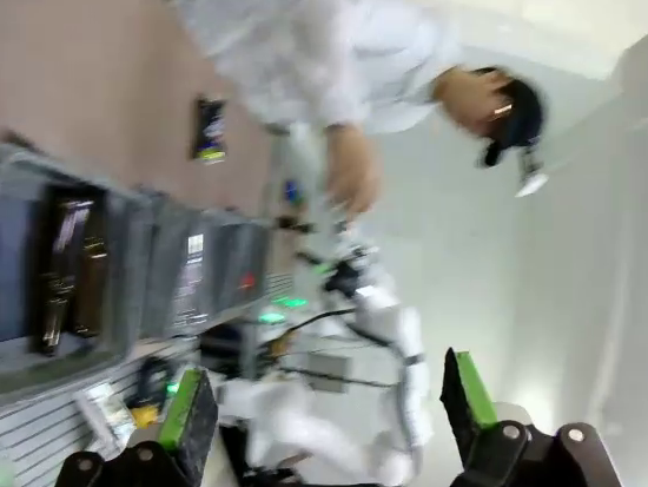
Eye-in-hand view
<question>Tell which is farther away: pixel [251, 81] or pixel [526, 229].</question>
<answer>pixel [526, 229]</answer>
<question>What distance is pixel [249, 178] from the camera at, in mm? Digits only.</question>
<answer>1227</answer>
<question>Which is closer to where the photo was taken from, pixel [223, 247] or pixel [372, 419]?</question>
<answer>pixel [223, 247]</answer>
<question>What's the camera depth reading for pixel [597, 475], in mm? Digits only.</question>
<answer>70</answer>
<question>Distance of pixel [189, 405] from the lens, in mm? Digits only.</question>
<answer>111</answer>
